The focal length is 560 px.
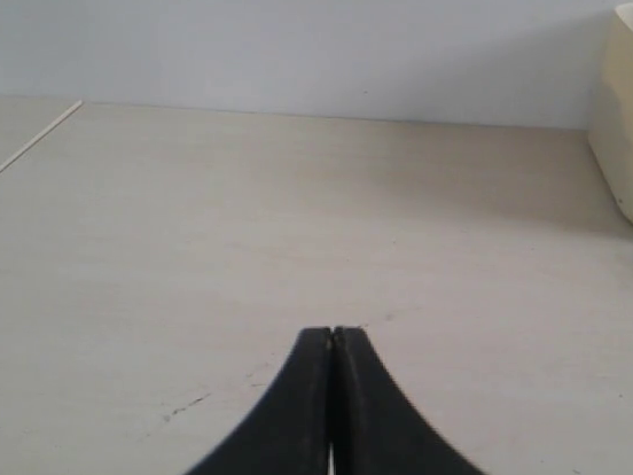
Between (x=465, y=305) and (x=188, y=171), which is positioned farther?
(x=188, y=171)

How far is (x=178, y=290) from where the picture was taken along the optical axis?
42.8 cm

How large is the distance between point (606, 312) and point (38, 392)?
37.9cm

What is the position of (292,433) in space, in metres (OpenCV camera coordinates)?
(-0.003, 0.026, 0.077)

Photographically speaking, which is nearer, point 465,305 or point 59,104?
point 465,305

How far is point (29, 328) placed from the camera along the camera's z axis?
39.6 cm

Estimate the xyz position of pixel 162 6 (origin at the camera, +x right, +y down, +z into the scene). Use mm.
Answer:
(-173, -259, 634)

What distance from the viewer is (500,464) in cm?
30.7

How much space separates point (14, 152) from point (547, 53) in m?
0.588

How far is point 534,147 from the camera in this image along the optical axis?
62.3cm

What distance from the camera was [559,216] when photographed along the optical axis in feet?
1.669

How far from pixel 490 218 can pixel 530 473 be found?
0.826 feet

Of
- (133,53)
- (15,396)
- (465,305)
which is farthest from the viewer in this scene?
(133,53)

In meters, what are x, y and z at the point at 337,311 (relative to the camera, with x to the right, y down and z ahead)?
(0.015, 0.053, 0.406)

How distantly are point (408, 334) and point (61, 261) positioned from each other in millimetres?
279

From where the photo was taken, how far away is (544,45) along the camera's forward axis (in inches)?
23.97

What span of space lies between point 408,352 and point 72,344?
22.2cm

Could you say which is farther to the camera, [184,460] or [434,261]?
[434,261]

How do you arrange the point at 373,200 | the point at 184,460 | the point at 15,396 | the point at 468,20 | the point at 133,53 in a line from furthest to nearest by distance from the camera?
1. the point at 133,53
2. the point at 468,20
3. the point at 373,200
4. the point at 15,396
5. the point at 184,460

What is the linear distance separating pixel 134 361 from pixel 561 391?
0.267m

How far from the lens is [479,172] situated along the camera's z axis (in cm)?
57.7

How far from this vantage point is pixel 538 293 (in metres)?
0.421

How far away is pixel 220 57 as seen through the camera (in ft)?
2.176
